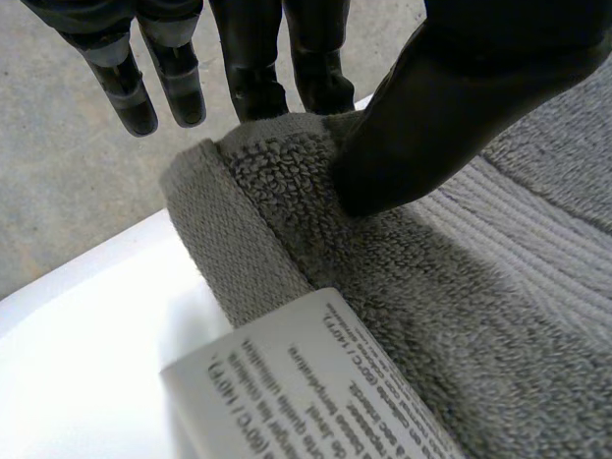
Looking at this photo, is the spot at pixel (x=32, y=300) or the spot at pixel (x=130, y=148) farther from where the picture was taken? spot at pixel (x=130, y=148)
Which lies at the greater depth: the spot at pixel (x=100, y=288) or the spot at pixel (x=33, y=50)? spot at pixel (x=33, y=50)
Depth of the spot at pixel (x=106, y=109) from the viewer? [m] 0.482
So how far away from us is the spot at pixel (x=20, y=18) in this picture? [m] 0.425
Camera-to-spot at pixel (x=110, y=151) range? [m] 0.495
